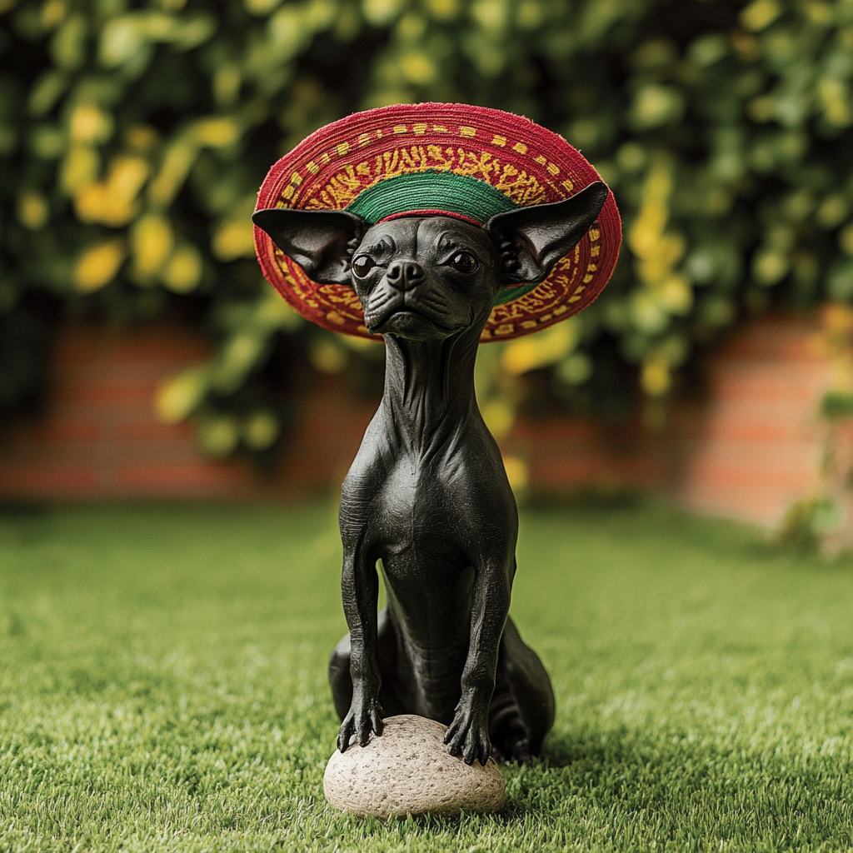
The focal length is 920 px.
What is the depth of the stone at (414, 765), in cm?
152.1
